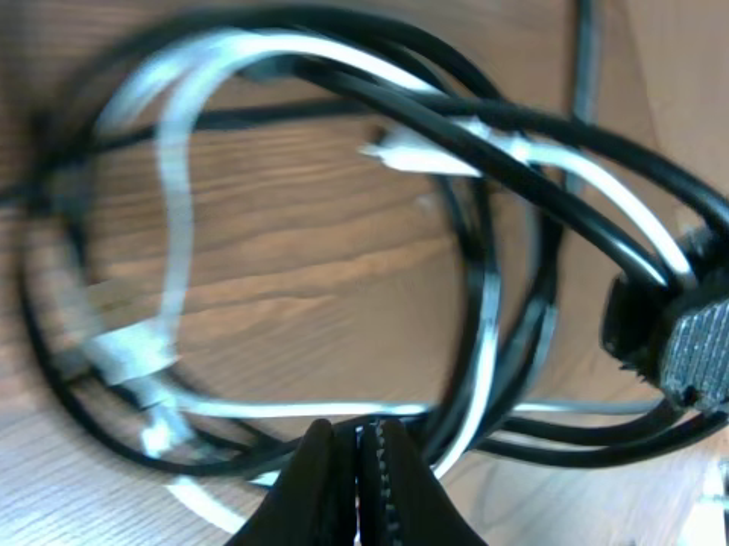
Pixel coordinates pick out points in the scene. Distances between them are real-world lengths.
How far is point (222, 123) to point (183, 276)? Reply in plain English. The distance from point (222, 123) to point (183, 276) is 9.5 cm.
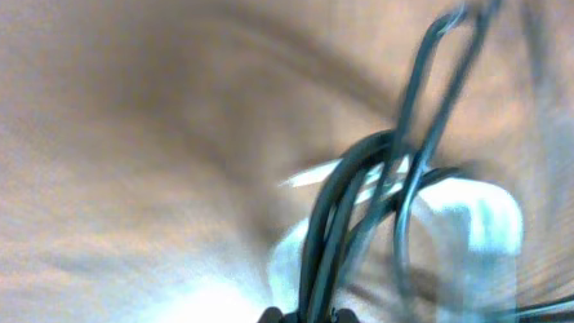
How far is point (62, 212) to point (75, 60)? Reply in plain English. The distance from point (62, 212) to point (75, 60) is 6.7 cm.
